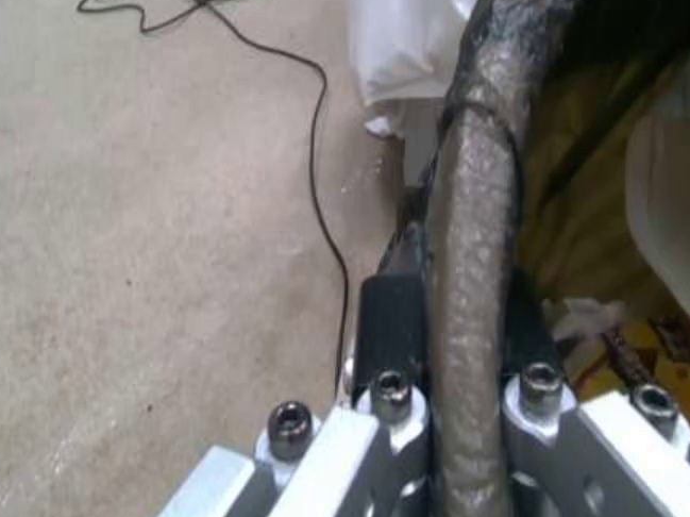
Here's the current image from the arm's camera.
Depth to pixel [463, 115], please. 14 centimeters
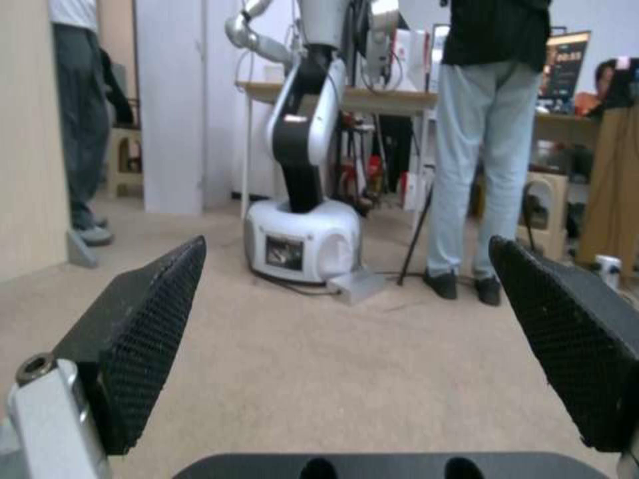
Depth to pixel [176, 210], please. 209 centimeters
